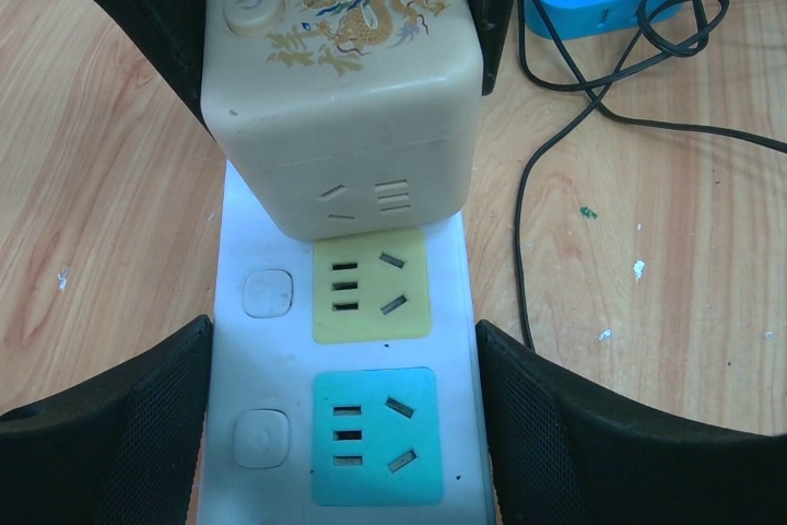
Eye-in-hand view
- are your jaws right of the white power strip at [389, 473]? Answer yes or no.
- no
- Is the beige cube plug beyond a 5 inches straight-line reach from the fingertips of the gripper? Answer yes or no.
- no
